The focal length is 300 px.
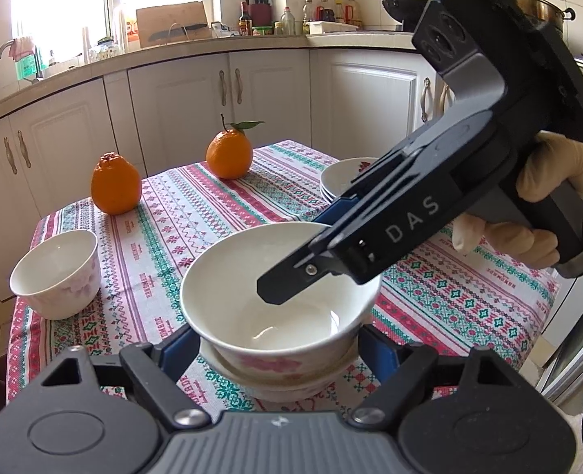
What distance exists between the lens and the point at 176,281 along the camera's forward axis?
288mm

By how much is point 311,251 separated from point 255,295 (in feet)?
0.237

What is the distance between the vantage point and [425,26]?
122 mm

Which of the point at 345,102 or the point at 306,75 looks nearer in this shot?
the point at 345,102

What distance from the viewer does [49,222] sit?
1.312 ft

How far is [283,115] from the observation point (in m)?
1.256

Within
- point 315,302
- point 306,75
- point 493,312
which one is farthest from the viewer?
point 306,75

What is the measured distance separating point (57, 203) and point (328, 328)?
44.79 inches

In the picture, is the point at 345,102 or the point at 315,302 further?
the point at 345,102

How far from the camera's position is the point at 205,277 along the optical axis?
0.168 metres

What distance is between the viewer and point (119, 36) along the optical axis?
103.9 centimetres

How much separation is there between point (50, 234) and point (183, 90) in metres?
0.807

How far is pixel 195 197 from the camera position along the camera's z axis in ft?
1.460

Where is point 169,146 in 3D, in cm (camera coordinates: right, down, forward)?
(-45.5, -34.7, 105.1)

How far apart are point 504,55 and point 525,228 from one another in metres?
0.090

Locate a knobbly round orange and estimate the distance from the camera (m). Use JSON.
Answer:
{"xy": [116, 185], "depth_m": 0.381}

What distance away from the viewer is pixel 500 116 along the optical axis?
0.093 meters

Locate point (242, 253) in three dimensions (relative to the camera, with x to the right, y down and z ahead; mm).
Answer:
(-31, 10, 190)

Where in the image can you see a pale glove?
(550,168)
